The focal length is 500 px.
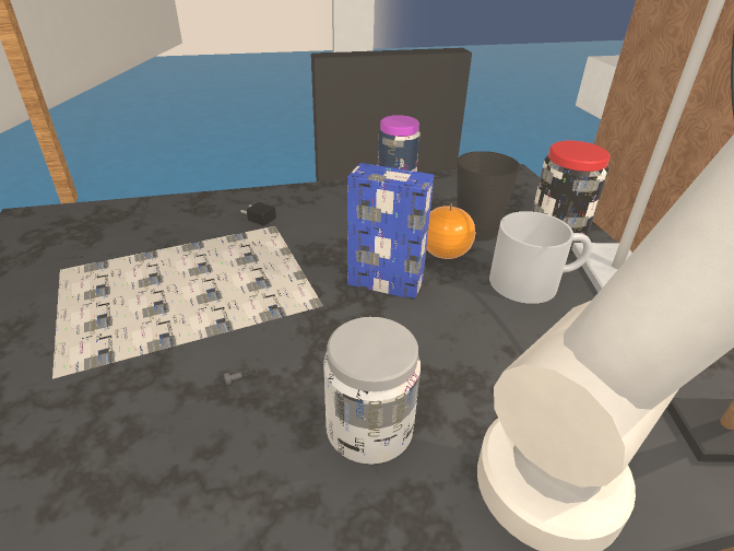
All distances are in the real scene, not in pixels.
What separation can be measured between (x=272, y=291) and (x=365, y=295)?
11.9 cm

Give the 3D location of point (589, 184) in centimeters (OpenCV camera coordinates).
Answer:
(30.9, -12.7, 69.5)

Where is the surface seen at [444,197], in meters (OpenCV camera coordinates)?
(0.133, -0.135, 0.860)

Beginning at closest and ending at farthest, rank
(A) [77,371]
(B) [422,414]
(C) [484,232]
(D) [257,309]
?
(B) [422,414]
(A) [77,371]
(D) [257,309]
(C) [484,232]

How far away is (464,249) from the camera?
67.8 centimetres

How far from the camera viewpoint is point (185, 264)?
684 mm

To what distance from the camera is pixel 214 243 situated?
727 mm

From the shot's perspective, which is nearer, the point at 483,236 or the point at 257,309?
the point at 257,309

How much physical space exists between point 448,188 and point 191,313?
0.499m

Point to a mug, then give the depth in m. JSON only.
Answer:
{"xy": [532, 264], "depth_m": 0.596}

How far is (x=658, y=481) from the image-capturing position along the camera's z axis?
43.7 centimetres

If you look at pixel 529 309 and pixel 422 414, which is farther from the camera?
pixel 529 309

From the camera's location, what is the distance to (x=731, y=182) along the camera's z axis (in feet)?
0.725

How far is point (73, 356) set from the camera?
53.9cm

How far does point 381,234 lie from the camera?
1.941 feet

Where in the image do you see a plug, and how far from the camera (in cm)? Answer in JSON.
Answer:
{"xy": [260, 213], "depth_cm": 75.8}

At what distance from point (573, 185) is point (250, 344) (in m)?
0.485

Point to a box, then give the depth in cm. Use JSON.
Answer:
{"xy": [388, 229], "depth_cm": 58.4}

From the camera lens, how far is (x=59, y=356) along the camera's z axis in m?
0.539

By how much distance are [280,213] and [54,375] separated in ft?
1.298
